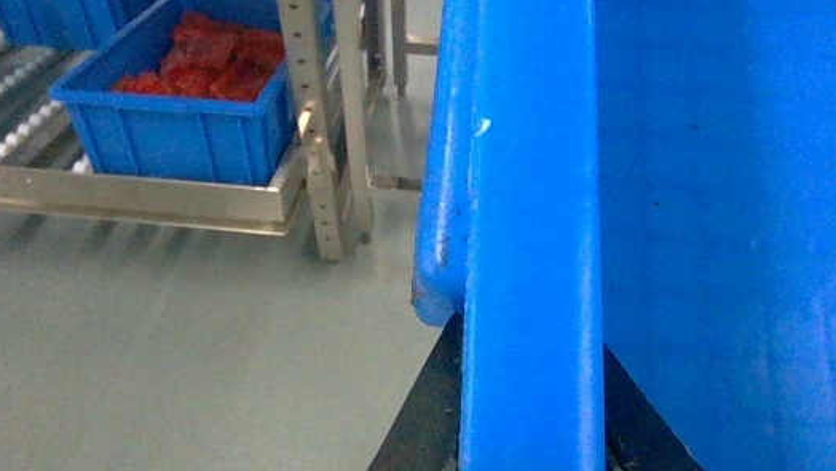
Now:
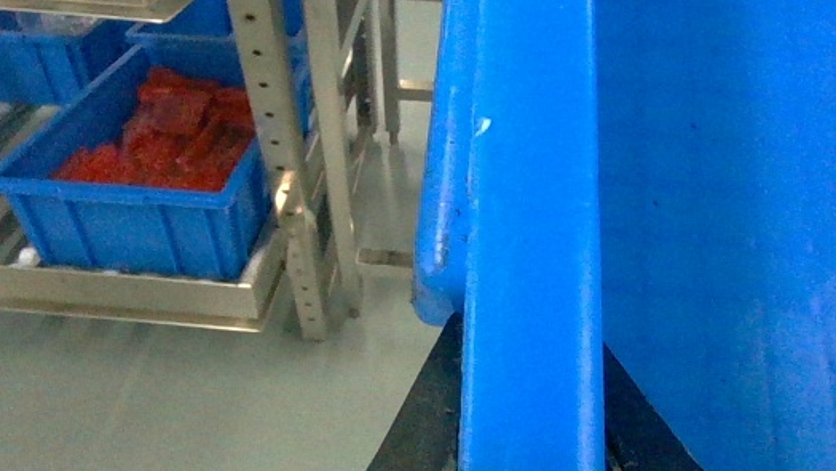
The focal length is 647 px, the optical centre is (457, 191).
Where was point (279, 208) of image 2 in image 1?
[302, 129]
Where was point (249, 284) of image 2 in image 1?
[277, 188]
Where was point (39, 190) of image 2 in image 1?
[96, 100]
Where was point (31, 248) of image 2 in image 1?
[84, 159]
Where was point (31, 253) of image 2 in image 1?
[84, 164]
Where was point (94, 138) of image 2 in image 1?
[137, 68]
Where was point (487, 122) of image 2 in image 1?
moved
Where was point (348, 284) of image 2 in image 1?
[361, 208]
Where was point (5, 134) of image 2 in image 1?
[51, 74]
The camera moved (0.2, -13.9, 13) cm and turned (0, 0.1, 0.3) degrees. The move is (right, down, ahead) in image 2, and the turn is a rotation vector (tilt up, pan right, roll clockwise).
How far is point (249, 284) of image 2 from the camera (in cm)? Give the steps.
Same point in image 1: (277, 188)
Lens distortion: small
With the camera's turn undone = (277, 188) rotated by (0, -0.1, -0.3) degrees = (276, 189)
Parallax in y = 189 - 284 = -95 px
Pixels from centre = 189 - 191 = -2 px
Depth = (focal length × move down - pixels from centre × move ahead) / parallax = (647 × (-13.9) - (-2) × 13) / (-95) = (-8993.3 - (-26)) / (-95) = -8967.3 / (-95) = 94.4 cm
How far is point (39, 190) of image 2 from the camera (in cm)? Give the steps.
Same point in image 1: (96, 100)
Lens distortion: small
With the camera's turn undone = (96, 100) rotated by (0, -0.1, -0.3) degrees = (94, 102)
Parallax in y = 102 - 190 = -88 px
Pixels from centre = 102 - 191 = -89 px
Depth = (focal length × move down - pixels from centre × move ahead) / parallax = (647 × (-13.9) - (-89) × 13) / (-88) = (-8993.3 - (-1157)) / (-88) = -7836.3 / (-88) = 89.0 cm
